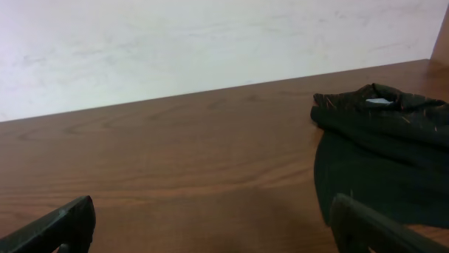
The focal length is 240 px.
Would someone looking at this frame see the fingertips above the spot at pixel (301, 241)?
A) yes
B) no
A
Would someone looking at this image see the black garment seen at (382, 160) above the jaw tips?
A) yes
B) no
A
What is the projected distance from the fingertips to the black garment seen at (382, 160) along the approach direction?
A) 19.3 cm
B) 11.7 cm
A
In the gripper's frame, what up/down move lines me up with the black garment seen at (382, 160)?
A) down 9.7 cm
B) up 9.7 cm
A
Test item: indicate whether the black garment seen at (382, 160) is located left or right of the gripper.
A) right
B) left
A
